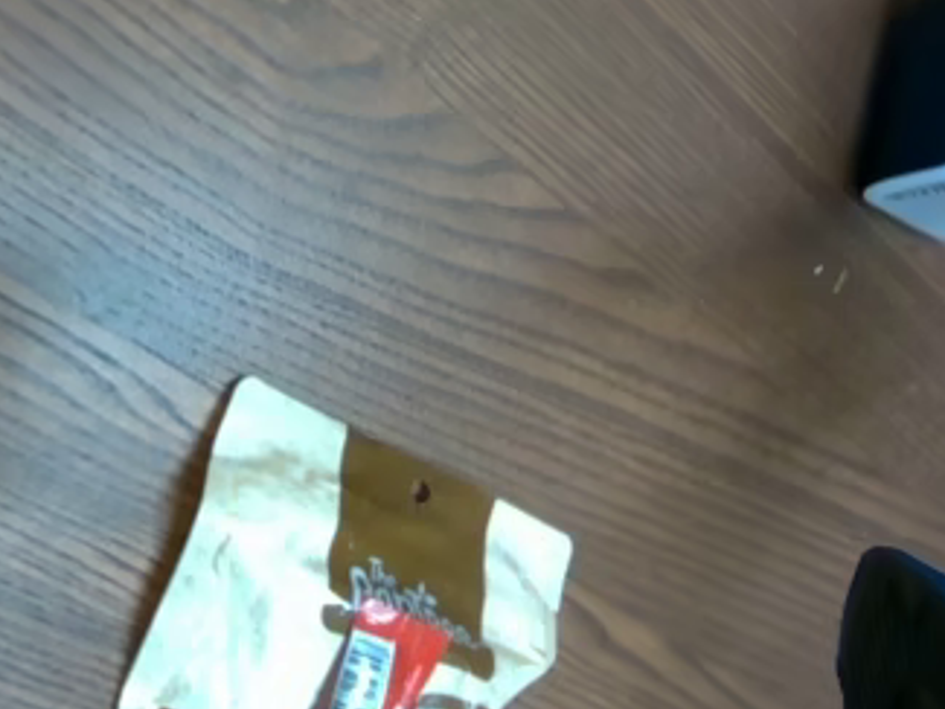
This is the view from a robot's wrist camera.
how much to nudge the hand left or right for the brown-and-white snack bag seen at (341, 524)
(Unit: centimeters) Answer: right by 0.2cm
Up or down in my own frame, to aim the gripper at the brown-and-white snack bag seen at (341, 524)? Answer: down
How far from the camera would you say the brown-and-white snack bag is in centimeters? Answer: 29.1cm
